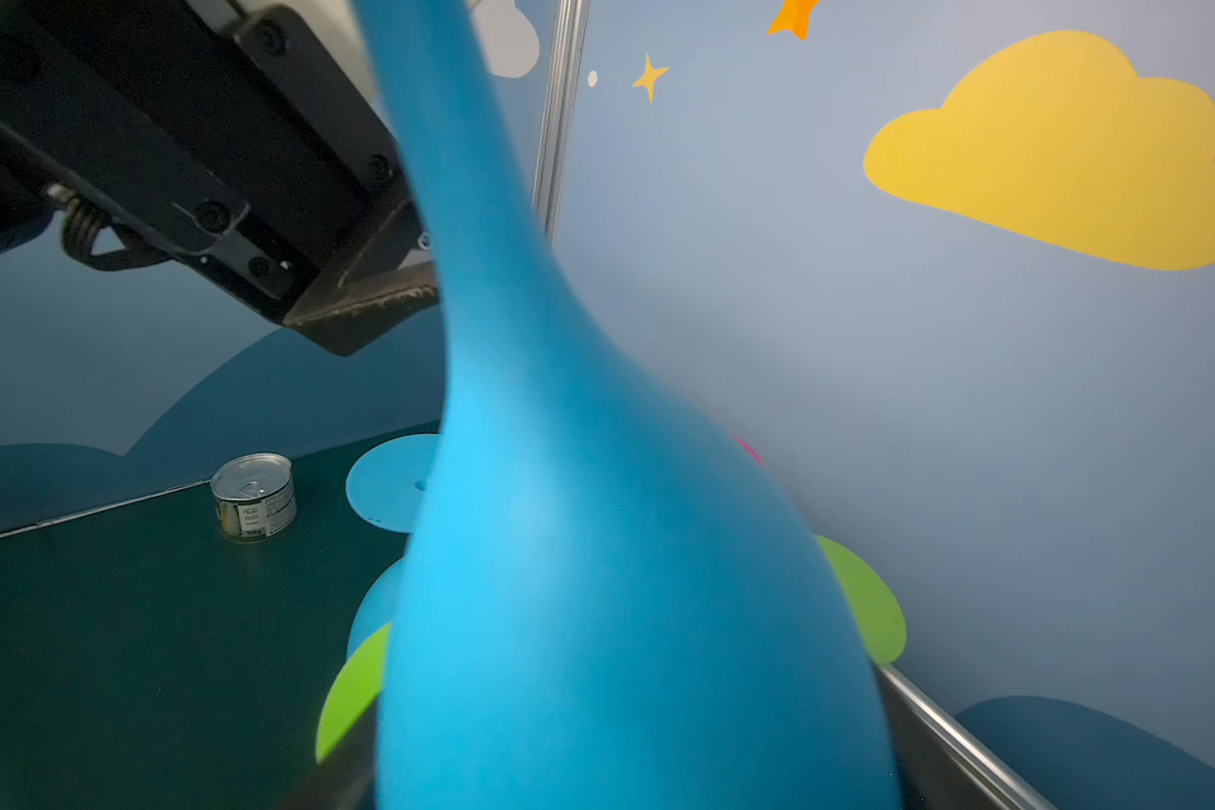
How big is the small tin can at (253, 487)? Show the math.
True span ≈ 9.5 cm
Endpoints: (245, 455), (267, 537)
Span in pixels = √((267 − 245)² + (537 − 455)²) = 85 px
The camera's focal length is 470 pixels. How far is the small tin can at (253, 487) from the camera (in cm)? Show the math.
Depth = focal length × true span ÷ span in pixels = 470 × 9.5 ÷ 85 = 52.5 cm
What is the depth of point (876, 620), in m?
0.24
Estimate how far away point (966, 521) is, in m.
0.45
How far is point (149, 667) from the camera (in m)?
0.42
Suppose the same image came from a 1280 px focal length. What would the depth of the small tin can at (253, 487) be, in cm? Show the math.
Depth = focal length × true span ÷ span in pixels = 1280 × 9.5 ÷ 85 = 143.1 cm
